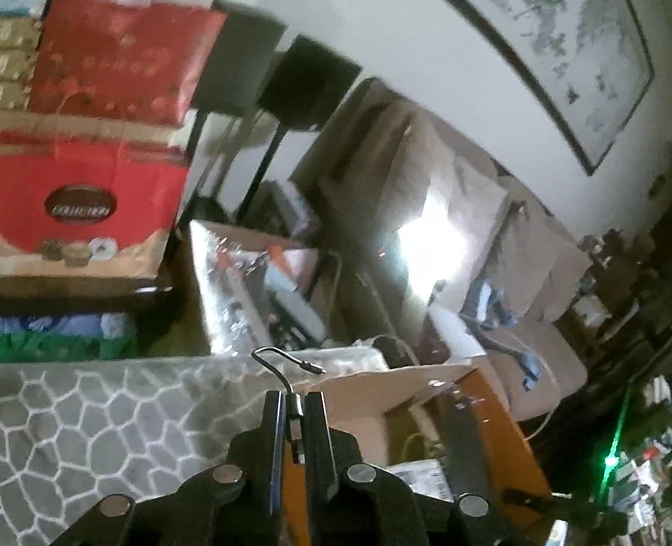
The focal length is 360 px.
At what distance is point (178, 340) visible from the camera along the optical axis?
0.659 meters

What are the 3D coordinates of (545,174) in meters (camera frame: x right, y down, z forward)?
(1.126, -0.548, 1.668)

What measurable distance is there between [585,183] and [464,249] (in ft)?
4.814

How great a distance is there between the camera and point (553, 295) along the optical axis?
1828 mm

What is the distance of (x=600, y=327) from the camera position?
2373 millimetres

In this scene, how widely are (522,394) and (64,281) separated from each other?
54.48 inches

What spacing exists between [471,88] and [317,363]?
1223 mm

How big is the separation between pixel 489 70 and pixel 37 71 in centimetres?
137.6

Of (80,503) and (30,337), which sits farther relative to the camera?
(30,337)

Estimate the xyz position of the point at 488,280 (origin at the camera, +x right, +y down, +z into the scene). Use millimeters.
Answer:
(625, 19, 1395)

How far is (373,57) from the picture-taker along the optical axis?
0.983 metres

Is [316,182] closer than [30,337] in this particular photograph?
No

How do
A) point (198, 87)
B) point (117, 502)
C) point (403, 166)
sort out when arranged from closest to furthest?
point (117, 502) < point (198, 87) < point (403, 166)

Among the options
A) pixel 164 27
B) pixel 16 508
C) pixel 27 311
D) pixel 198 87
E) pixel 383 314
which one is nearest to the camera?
pixel 16 508

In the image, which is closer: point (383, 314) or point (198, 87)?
point (198, 87)

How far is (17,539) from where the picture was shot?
0.126 meters

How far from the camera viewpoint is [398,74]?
1.052 m

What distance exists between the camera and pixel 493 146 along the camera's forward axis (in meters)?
1.410

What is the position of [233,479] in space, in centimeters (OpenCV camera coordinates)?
(-2.2, 4.5, 6.8)

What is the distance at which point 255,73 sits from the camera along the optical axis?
2.022 ft

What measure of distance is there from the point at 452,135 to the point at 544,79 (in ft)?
2.259

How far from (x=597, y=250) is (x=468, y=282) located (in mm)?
1989

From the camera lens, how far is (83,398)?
244mm
